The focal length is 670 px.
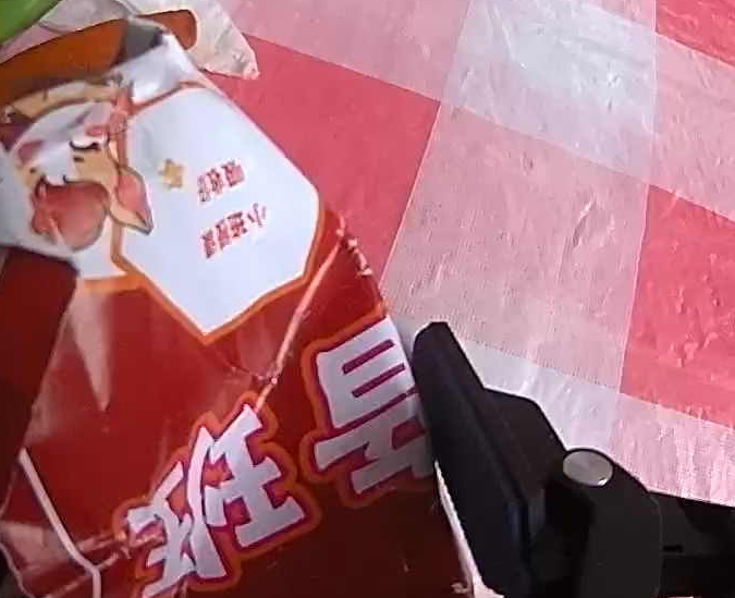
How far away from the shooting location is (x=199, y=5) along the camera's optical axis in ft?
0.494

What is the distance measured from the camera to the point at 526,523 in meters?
0.083

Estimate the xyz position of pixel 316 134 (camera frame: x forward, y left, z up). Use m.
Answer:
(0.145, 0.011, 0.036)

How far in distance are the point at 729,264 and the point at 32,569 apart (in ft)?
0.523

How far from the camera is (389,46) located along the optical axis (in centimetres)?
15.6

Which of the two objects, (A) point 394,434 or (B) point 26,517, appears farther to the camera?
(A) point 394,434

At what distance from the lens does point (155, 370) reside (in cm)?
8.3

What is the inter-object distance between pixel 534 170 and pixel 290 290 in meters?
0.078

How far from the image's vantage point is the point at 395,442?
10.2 centimetres

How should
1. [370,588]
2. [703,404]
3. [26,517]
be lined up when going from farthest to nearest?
[703,404]
[370,588]
[26,517]

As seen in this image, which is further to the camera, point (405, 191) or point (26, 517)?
point (405, 191)

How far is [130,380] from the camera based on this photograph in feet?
0.262

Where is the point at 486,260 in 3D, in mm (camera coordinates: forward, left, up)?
(141, -25, 8)

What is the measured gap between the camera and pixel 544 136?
0.508 feet

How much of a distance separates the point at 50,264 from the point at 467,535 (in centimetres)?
7.0

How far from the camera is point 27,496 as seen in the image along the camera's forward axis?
0.072 meters

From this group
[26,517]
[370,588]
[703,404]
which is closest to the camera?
[26,517]

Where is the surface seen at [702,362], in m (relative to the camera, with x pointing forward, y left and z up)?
(0.142, -0.078, -0.017)

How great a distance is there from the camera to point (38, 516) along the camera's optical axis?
7.3 cm

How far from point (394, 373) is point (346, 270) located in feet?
0.058

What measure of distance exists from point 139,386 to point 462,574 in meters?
0.056

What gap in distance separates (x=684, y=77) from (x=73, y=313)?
17.1 centimetres
